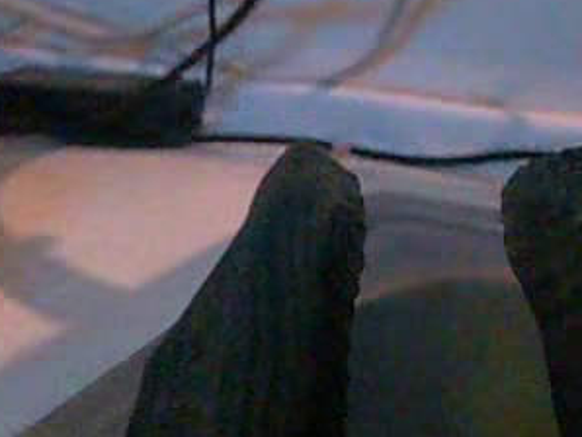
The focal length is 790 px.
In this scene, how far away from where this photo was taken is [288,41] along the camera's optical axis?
17.73 inches

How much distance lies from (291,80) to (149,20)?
10.1 cm

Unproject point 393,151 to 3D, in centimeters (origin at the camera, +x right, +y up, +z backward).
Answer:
(5.7, 3.8, -43.2)

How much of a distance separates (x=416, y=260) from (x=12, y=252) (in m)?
0.164

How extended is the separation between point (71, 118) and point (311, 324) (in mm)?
426

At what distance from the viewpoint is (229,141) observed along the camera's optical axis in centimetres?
46.7

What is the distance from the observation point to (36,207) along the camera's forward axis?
377 millimetres

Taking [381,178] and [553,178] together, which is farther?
[381,178]

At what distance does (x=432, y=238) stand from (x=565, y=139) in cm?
10.3

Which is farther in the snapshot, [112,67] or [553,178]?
[112,67]

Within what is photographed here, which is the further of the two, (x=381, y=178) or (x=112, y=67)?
(x=112, y=67)

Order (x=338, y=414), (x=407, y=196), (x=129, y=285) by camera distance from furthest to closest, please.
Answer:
(x=407, y=196) → (x=129, y=285) → (x=338, y=414)

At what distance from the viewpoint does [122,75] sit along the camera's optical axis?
49.7 centimetres

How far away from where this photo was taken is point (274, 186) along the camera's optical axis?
93 mm

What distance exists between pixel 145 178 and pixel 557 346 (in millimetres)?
349

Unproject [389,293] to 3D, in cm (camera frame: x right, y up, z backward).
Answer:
(3.9, -2.9, -30.7)

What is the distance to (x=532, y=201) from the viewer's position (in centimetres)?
9.4

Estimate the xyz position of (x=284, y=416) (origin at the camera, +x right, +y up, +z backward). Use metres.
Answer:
(0.000, -0.015, -0.063)

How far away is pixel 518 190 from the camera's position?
0.100 meters

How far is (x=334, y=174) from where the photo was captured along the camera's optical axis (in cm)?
9.7

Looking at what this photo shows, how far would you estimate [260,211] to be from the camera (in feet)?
0.286

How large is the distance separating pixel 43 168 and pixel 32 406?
8.36 inches

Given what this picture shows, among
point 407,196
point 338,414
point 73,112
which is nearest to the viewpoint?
point 338,414
